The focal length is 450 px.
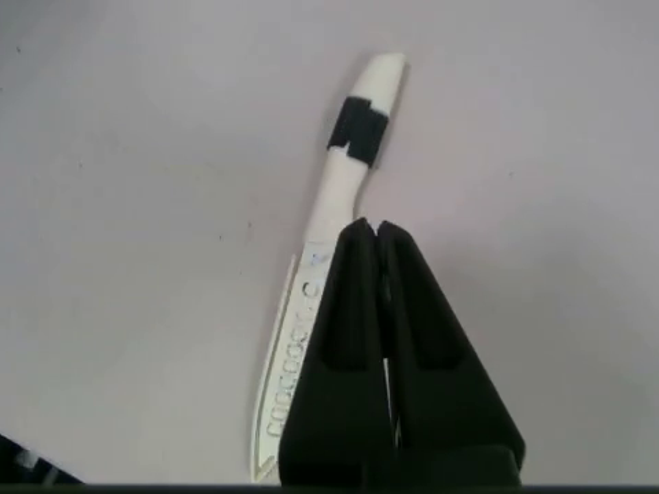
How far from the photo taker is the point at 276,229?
0.595 feet

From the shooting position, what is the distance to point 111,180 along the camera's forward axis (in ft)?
0.599

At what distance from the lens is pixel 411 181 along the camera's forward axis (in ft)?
0.601

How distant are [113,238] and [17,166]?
49 mm

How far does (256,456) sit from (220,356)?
0.143ft

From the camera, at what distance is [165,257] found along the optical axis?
182 mm

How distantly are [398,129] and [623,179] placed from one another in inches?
3.81

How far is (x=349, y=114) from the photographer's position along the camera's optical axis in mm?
178

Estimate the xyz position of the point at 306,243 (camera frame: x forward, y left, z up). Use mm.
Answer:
(180, 9, 1)

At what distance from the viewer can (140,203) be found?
0.182m

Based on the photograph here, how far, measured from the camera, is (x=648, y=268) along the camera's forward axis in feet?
0.596

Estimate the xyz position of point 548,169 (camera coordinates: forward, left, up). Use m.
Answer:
(0.183, -0.091, 0.032)

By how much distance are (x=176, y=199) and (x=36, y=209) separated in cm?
5.6

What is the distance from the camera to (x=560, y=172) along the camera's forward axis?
18.3 centimetres

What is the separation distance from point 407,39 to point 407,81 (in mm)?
18

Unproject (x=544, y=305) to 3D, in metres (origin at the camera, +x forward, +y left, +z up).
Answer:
(0.181, -0.088, -0.024)

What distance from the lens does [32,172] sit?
0.183 m

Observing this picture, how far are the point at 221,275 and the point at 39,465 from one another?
113 millimetres
